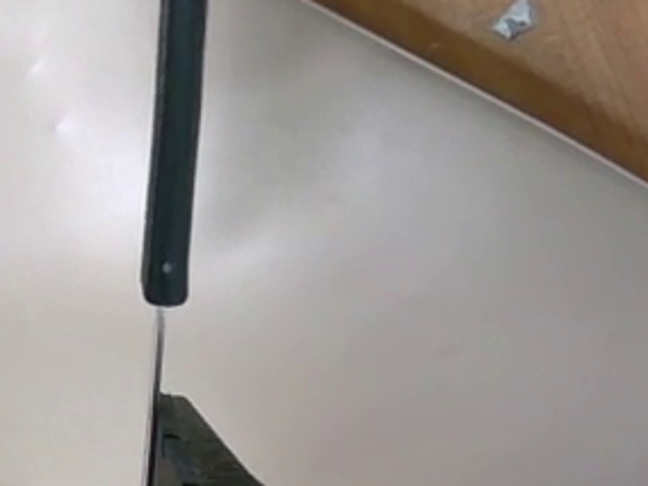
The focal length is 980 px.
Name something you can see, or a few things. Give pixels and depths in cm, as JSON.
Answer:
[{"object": "gold lid", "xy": [418, 293], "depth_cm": 25.3}]

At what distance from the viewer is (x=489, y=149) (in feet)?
0.767

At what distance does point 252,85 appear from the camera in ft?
0.742

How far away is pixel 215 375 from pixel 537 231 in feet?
0.294

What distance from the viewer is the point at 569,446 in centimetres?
27.5

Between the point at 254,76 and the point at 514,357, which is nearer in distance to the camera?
the point at 254,76

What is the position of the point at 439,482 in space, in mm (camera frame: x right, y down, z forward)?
(30, 67, 283)

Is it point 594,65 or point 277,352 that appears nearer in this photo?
point 594,65

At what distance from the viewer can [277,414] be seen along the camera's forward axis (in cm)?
27.4

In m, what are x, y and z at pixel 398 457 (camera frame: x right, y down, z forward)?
(0.019, 0.059, 0.279)

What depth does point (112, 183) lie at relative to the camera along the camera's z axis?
23.9cm

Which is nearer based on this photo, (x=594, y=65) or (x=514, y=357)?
(x=594, y=65)

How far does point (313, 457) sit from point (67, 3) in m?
0.142

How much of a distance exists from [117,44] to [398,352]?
10.6 cm

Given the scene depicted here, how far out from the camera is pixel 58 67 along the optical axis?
22.4 cm

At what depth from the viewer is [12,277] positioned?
254 mm

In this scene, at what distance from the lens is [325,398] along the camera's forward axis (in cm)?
27.0

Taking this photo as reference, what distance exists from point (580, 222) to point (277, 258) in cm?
7.0
